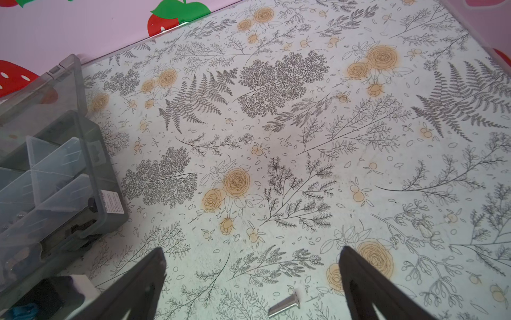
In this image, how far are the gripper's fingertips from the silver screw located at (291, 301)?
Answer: 14.9 centimeters
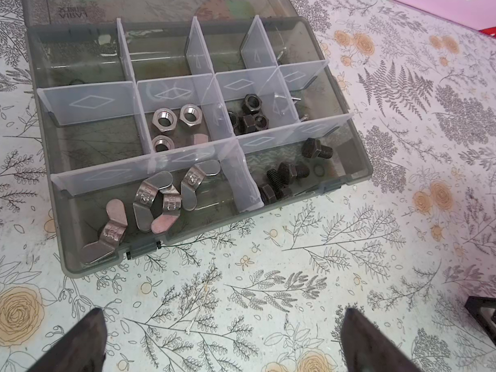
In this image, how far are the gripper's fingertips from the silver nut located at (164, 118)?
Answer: 22.3 centimeters
